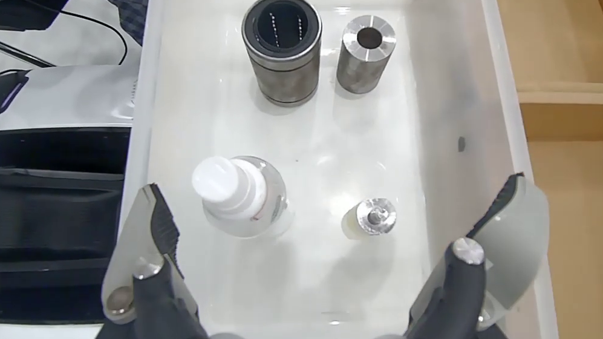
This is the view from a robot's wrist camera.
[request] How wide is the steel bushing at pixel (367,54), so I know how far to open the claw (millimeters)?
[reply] 36
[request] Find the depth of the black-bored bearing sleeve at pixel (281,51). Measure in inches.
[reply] 7.1
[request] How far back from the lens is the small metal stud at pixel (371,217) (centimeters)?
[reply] 18.1
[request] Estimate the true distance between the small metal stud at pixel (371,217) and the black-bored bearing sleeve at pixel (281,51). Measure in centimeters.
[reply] 11.8
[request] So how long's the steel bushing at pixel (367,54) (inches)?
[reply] 2.4
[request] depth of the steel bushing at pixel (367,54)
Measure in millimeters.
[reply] 202
